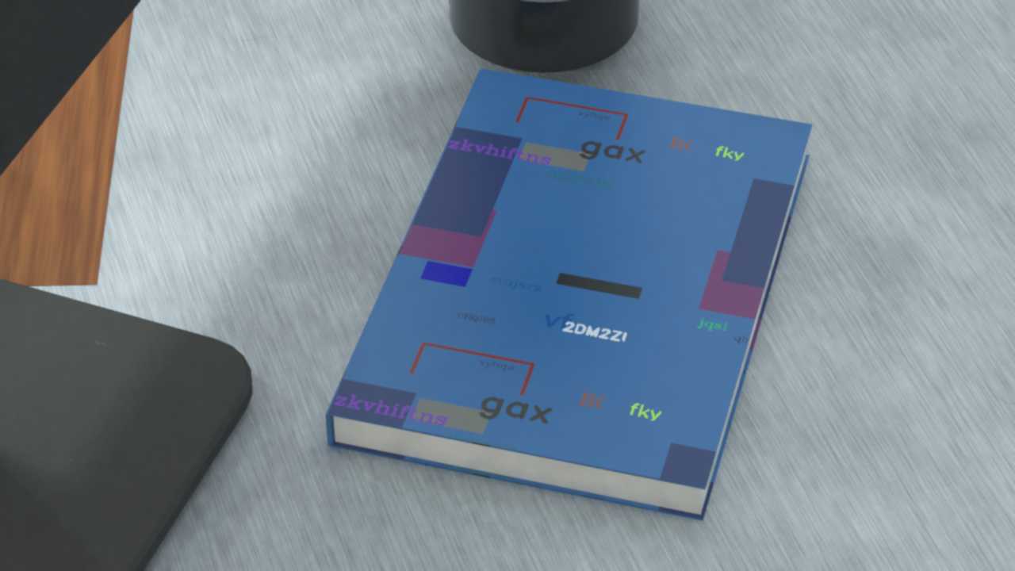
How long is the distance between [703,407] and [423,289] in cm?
12.8

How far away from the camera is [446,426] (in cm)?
100.1

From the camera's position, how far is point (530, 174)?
1107mm

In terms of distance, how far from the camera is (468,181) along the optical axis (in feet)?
3.620

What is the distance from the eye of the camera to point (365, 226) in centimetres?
111.1

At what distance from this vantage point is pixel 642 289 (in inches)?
41.53

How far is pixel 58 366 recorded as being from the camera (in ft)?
3.402

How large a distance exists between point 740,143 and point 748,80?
0.069m

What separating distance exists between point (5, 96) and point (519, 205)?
0.238m

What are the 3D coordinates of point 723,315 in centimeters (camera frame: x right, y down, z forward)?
(8.6, 1.2, 104.4)

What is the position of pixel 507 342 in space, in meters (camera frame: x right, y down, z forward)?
(0.000, 0.022, 1.034)

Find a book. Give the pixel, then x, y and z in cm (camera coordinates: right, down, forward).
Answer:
[577,294], at (2.8, 0.4, 105.3)

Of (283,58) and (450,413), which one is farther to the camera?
(283,58)

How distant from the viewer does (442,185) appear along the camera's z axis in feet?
3.615

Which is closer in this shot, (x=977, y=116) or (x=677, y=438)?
(x=677, y=438)

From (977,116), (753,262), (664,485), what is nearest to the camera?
(664,485)

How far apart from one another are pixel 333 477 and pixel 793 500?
17.6cm

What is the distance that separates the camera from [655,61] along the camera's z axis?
3.906ft
